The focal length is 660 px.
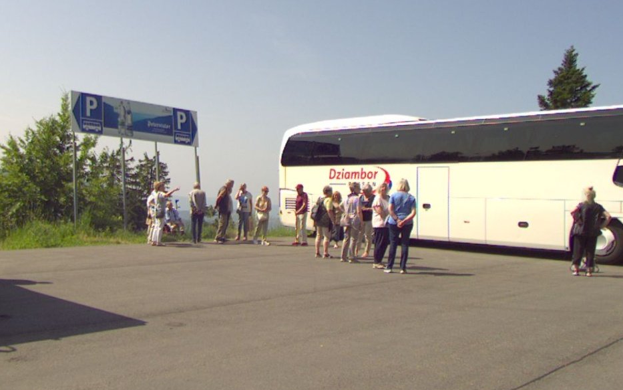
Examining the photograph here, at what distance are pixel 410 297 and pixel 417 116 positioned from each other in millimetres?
10579

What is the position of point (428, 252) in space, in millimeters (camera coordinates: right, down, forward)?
(2731, 1325, 16727)

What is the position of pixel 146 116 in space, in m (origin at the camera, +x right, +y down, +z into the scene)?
(-5.46, -2.50, 21.40)

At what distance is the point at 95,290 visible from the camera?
30.7 feet

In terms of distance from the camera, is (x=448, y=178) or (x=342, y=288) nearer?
(x=342, y=288)

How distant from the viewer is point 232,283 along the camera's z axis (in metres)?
10.6

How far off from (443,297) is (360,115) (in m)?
11.3

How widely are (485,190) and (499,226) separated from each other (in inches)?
54.2

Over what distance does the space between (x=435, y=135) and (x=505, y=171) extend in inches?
86.5

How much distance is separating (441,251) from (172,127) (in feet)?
32.5

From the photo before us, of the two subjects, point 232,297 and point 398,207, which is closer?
point 232,297

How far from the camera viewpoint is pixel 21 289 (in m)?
9.19

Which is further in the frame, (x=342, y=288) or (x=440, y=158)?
(x=440, y=158)

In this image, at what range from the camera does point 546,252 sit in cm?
1769

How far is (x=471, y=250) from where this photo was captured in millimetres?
17618

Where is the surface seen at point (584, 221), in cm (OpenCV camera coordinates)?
(502, 48, 1359)

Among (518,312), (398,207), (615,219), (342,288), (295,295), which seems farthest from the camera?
(615,219)

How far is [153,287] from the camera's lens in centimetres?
984

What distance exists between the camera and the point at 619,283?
39.4ft

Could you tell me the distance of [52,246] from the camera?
15.6 metres

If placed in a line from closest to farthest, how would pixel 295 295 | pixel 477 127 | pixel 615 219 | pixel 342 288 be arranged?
pixel 295 295 < pixel 342 288 < pixel 615 219 < pixel 477 127

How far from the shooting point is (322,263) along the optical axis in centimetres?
1370

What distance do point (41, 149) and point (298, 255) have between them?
1091 centimetres
